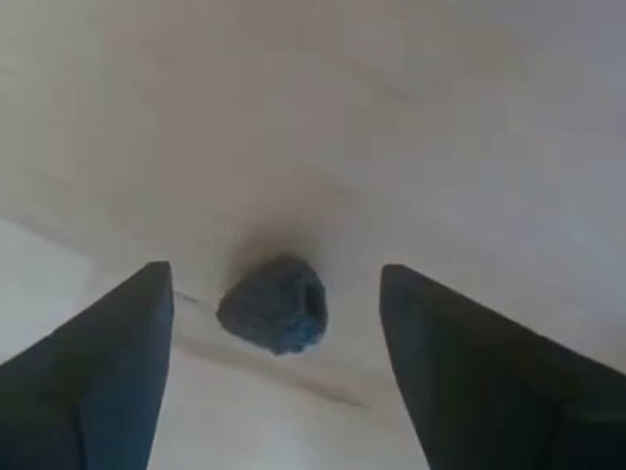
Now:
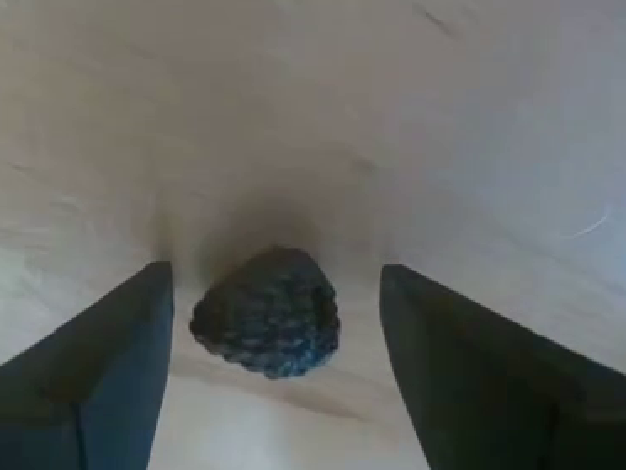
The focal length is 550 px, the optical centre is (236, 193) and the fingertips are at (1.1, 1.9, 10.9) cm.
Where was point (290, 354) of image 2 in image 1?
[293, 337]
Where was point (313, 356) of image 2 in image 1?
[312, 339]
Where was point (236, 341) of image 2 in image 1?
[250, 324]
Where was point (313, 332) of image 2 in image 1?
[311, 320]
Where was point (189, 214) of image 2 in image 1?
[212, 231]
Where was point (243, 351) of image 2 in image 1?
[255, 333]
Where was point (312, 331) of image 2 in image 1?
[309, 318]
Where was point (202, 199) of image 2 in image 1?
[221, 220]
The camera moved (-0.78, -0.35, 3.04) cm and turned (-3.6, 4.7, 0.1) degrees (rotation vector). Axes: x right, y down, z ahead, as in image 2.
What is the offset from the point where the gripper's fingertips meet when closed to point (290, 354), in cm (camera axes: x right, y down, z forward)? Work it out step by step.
Match in image 1: (293, 337)
Lens distortion: small
With the camera's turn undone = (293, 337) rotated by (3.6, -4.7, -0.1) degrees = (247, 300)
Shift in y = 300 - 354 = -54 px
Pixels from centre = 300 - 193 = 107 px
Depth = (focal length × move down - pixels from centre × move ahead) / shift = (550 × (-0.35) - 107 × 3.04) / (-54) = (-192.5 - 325.28) / (-54) = -517.78 / (-54) = 9.6 cm
Right of the camera = (x - centre x) × depth / focal length = (290 - 236) × 9.6 / 550 = 0.9 cm
Down from the camera = (y - centre y) × depth / focal length = (354 - 193) × 9.6 / 550 = 2.8 cm
From the fingertips = (right, down, depth) - fingertips = (0.9, 2.8, 9.6) - (1.1, 1.9, 10.9) = (-0.2, 0.9, -1.3) cm
Between the fingers? yes
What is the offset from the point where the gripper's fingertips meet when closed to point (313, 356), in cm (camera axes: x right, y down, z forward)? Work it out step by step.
Match in image 1: (312, 339)
Lens distortion: small
With the camera's turn undone = (312, 339) rotated by (3.6, -4.7, -0.1) degrees = (266, 301)
Shift in y = 301 - 356 = -55 px
Pixels from centre = 301 - 193 = 108 px
Depth = (focal length × move down - pixels from centre × move ahead) / shift = (550 × (-0.35) - 108 × 3.04) / (-55) = (-192.5 - 328.32) / (-55) = -520.82 / (-55) = 9.5 cm
Right of the camera = (x - centre x) × depth / focal length = (313 - 236) × 9.5 / 550 = 1.3 cm
Down from the camera = (y - centre y) × depth / focal length = (356 - 193) × 9.5 / 550 = 2.8 cm
From the fingertips = (right, down, depth) - fingertips = (1.3, 2.8, 9.5) - (1.1, 1.9, 10.9) = (0.2, 0.9, -1.4) cm
Between the fingers? yes
